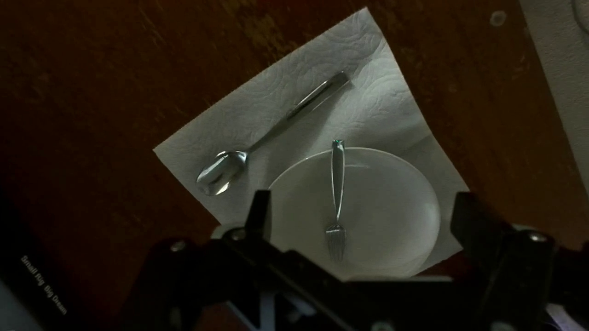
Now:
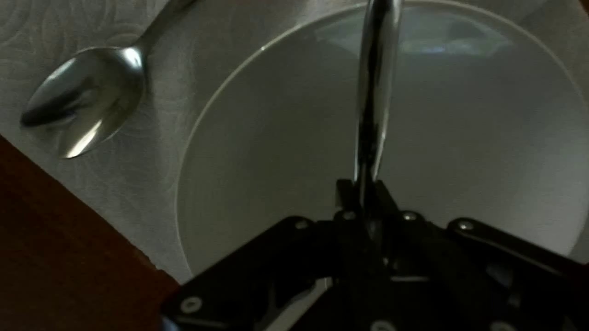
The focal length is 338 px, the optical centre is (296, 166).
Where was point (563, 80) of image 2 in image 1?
[420, 180]
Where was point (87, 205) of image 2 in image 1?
[210, 212]
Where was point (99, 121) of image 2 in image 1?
[228, 182]
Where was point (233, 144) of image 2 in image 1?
[283, 195]
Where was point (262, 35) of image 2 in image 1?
[298, 149]
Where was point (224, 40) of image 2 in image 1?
[281, 150]
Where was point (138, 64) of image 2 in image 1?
[245, 159]
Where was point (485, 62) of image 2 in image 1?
[389, 170]
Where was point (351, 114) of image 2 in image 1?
[334, 184]
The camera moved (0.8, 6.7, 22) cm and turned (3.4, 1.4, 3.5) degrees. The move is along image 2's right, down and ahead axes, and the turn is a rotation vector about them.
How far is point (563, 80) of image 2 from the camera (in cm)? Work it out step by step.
In image 1: (420, 180)
Lens distortion: small
With the camera's turn undone = (420, 180) rotated by (-3.4, -1.4, -3.5) degrees = (412, 193)
Shift in x = 412 − 563 = -151 px
Pixels from centre = 412 − 296 = 116 px
Depth = (focal length × move right − pixels from centre × move ahead) / shift = (338 × 0.8 − 116 × 22) / (-151) = (270.4 − 2552) / (-151) = -2281.6 / (-151) = 15.1 cm
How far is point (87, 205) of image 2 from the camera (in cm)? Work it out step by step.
In image 1: (210, 212)
Lens distortion: small
With the camera's turn undone = (210, 212) rotated by (-3.4, -1.4, -3.5) degrees = (204, 239)
Shift in x = 204 − 87 = 117 px
Pixels from centre = 204 − 296 = -92 px
Depth = (focal length × move right − pixels from centre × move ahead) / shift = (338 × 0.8 − (-92) × 22) / 117 = (270.4 − (-2024)) / 117 = 2294.4 / 117 = 19.6 cm
